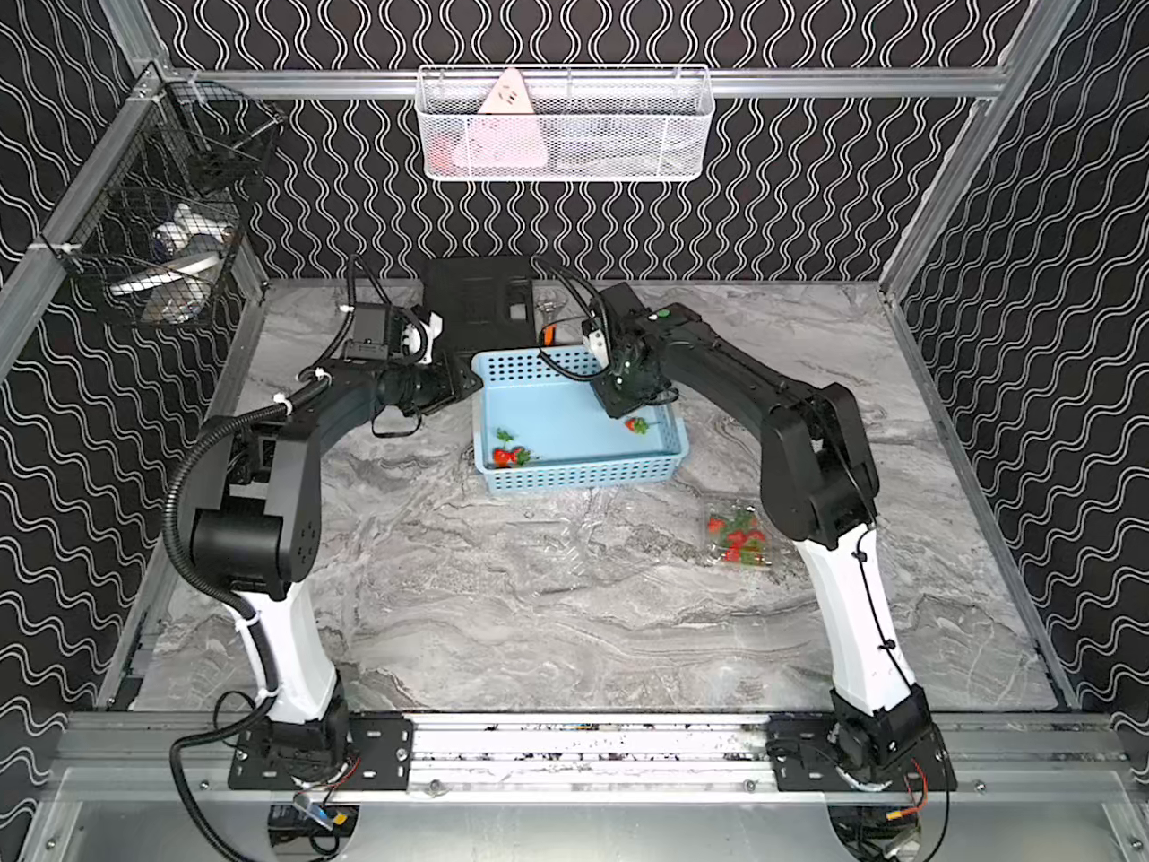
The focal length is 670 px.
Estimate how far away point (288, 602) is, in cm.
54.7
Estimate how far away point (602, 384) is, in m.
0.926
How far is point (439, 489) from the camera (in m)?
0.972
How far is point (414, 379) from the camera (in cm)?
85.3
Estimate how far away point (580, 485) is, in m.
0.957
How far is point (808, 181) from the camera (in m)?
1.103
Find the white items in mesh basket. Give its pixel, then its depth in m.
(185, 250), 0.866 m
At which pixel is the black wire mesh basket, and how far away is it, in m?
(156, 240), 0.851 m
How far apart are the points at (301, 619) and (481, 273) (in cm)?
67.1
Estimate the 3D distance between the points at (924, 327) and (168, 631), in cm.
126.8
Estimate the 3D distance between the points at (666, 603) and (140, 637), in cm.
68.5
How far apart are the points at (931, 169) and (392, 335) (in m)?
0.894
